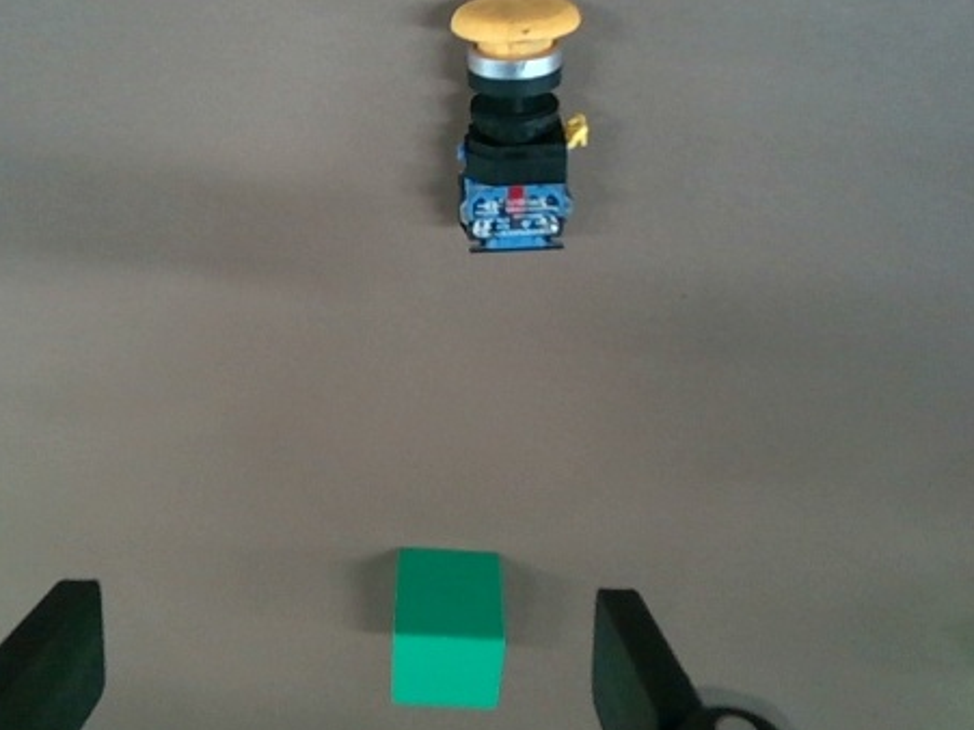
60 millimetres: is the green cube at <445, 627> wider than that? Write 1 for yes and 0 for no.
0
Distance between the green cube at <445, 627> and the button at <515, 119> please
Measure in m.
0.223 metres
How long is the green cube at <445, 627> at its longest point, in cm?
6.9 centimetres
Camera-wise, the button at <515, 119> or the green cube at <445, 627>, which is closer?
the button
